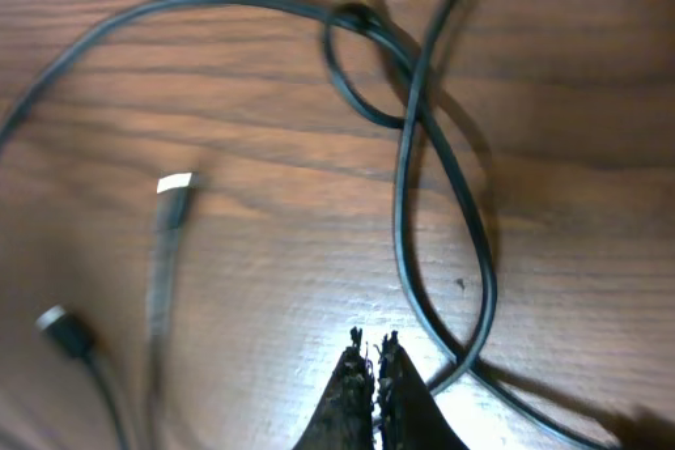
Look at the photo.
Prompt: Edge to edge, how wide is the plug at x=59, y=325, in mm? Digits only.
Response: 16

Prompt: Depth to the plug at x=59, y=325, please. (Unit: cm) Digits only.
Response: 20.9

